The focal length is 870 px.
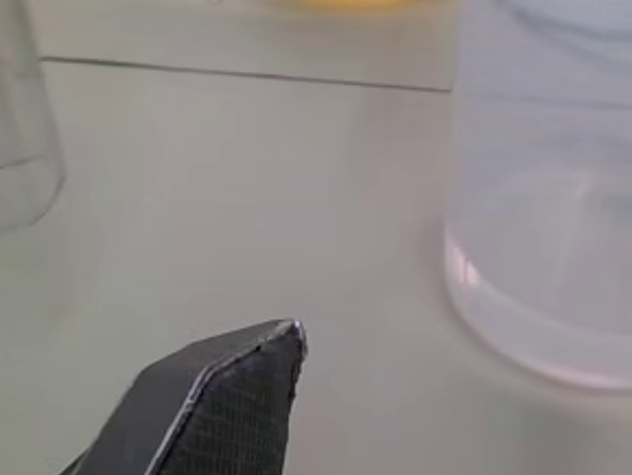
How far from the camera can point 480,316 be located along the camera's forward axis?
0.208 meters

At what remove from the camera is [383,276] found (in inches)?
8.85

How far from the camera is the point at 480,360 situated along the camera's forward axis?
20.3cm

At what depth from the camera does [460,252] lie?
0.210m

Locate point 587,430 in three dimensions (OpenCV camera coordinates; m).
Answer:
(0.061, 0.044, 0.186)

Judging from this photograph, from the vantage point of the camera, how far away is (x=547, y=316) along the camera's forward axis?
194 mm

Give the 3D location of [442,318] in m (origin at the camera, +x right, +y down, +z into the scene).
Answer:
(0.032, 0.020, 0.213)

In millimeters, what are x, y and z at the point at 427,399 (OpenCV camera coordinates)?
(26, 37, 194)

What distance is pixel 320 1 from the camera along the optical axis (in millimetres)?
349

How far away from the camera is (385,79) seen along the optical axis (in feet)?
0.998

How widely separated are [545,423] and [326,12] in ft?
0.679

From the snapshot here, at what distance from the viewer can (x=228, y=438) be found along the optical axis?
0.257 ft

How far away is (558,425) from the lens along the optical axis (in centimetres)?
18.7
